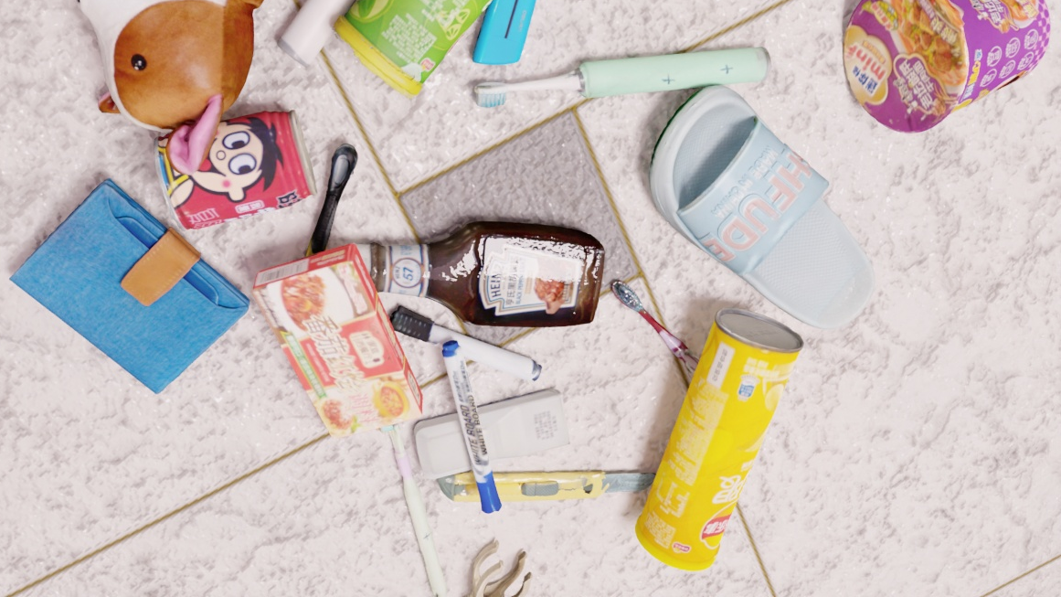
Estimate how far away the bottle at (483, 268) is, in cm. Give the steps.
Opposite edges: (370, 274), (603, 274)
Physical size parallel to the image plane: about 17.6 cm
Size in pixels = 603 - 370 = 233 px
Focal length: about 840 px
Depth = focal length * physical size / size in pixels = 840 * 17.6 / 233 = 63.5 cm
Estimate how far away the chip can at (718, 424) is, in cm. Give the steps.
Opposite edges: (764, 316), (664, 563)
Physical size parallel to the image plane: about 21.8 cm
Size in pixels = sqrt((764 - 664)^2 + (563 - 316)^2) = 266 px
Depth = focal length * physical size / size in pixels = 840 * 21.8 / 266 = 68.8 cm
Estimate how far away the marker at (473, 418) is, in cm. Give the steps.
Opposite edges: (449, 341), (492, 512)
Physical size parallel to the image plane: about 13.9 cm
Size in pixels = sqrt((492 - 449)^2 + (512 - 341)^2) = 176 px
Depth = focal length * physical size / size in pixels = 840 * 13.9 / 176 = 66.3 cm
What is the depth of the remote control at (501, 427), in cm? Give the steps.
Opposite edges: (415, 452), (565, 415)
Physical size parallel to the image plane: about 12.6 cm
Size in pixels = sqrt((565 - 415)^2 + (452 - 415)^2) = 154 px
Depth = focal length * physical size / size in pixels = 840 * 12.6 / 154 = 68.7 cm
